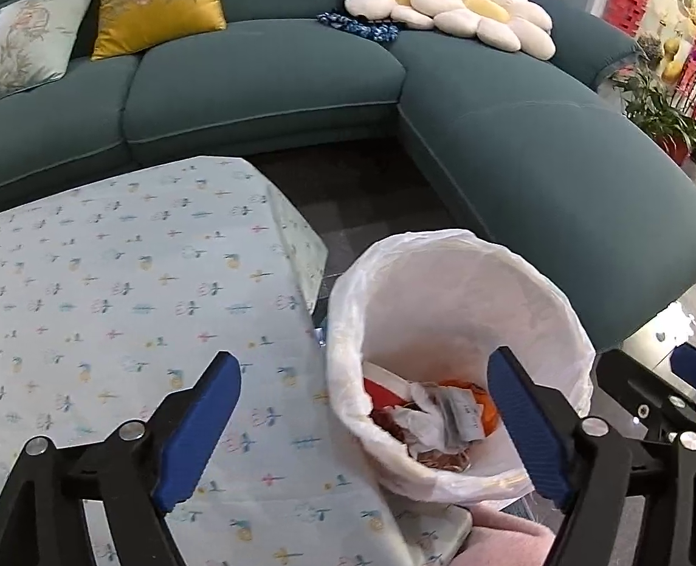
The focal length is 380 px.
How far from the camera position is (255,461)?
0.851ft

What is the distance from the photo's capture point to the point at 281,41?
81.4 cm

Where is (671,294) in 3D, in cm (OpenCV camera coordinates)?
(62.1, 4.0, 52.3)

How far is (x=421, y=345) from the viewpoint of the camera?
490mm

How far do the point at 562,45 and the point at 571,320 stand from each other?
49.35 inches

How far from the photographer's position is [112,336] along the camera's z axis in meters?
0.303

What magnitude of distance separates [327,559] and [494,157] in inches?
25.71

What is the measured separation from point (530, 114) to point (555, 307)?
54.6 centimetres

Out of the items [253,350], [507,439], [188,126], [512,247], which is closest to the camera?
[253,350]

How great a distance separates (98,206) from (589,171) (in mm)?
814

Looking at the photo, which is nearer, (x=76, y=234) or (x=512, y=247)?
(x=76, y=234)

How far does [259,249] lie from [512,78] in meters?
0.822

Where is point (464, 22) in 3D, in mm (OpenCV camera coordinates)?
(372, -828, 945)

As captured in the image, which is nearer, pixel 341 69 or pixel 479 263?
pixel 479 263

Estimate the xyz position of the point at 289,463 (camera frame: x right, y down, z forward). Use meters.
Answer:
(-0.045, 0.138, 0.261)

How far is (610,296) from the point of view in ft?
1.532

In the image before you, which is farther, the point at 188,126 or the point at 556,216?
the point at 188,126

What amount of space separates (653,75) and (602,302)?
1736 millimetres

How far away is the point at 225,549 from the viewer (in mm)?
215

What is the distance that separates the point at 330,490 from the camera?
25.1cm

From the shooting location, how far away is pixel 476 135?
662mm

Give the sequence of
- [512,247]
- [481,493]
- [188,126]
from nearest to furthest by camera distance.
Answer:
[481,493] < [512,247] < [188,126]

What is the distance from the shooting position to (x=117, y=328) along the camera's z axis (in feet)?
1.013
